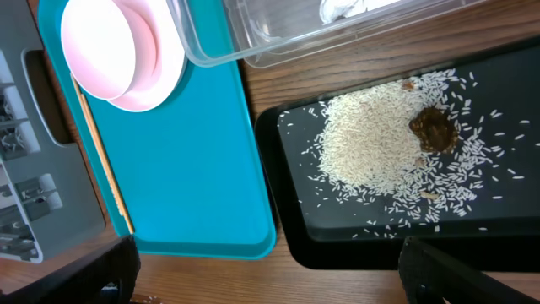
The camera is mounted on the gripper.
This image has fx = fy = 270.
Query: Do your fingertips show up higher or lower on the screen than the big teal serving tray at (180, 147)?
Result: The fingertips are lower in the picture.
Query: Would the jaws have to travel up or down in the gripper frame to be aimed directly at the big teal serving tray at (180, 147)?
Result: In the gripper's frame, pointing straight at the big teal serving tray at (180, 147) requires the gripper to move down.
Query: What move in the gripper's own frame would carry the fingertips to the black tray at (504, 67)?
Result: Looks like 19.3 cm right, 4.1 cm up and 16.0 cm forward.
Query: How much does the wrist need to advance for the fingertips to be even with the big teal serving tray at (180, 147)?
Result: Something like 27.3 cm.
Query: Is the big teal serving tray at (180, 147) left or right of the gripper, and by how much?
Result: About 12.2 cm left.
